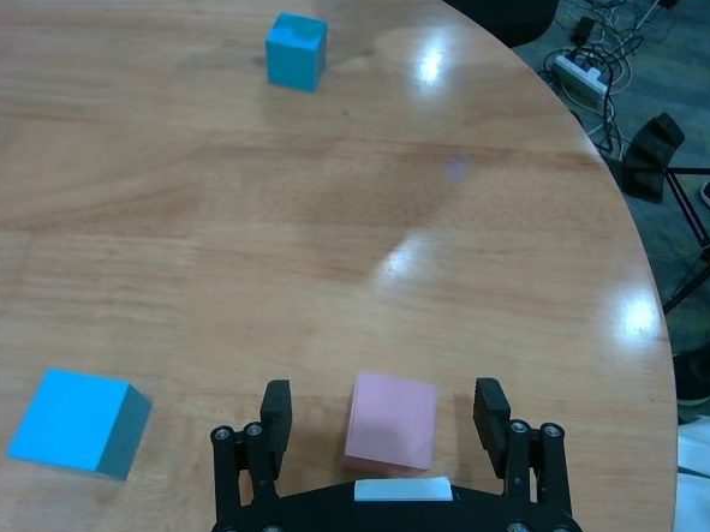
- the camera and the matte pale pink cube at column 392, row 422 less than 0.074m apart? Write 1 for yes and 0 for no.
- 0
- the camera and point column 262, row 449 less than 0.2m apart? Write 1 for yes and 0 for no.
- 1
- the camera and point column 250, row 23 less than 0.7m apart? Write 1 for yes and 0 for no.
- 1
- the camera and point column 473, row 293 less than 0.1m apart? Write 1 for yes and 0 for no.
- 0
